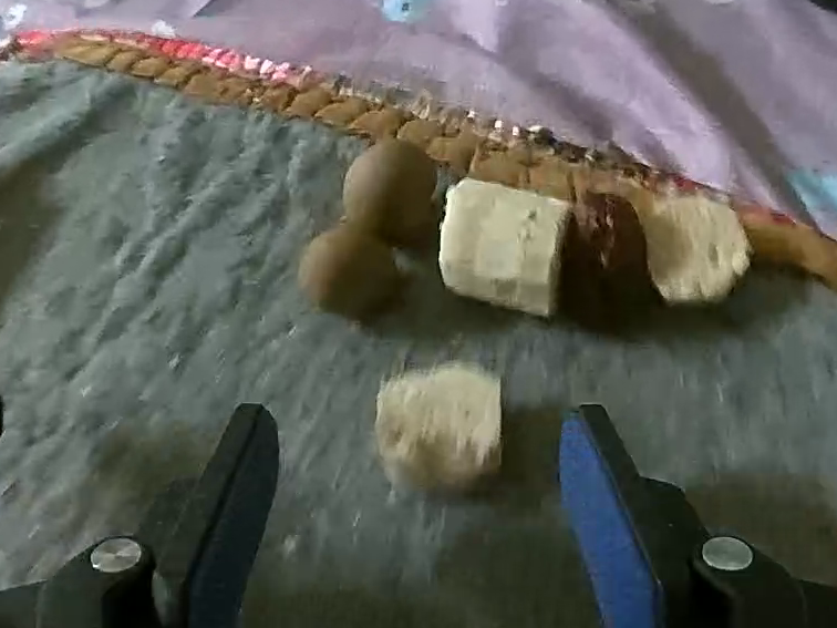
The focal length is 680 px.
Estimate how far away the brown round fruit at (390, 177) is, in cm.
17.0
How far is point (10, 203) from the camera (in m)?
0.21
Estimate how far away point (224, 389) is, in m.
0.16
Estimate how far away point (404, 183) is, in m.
0.16
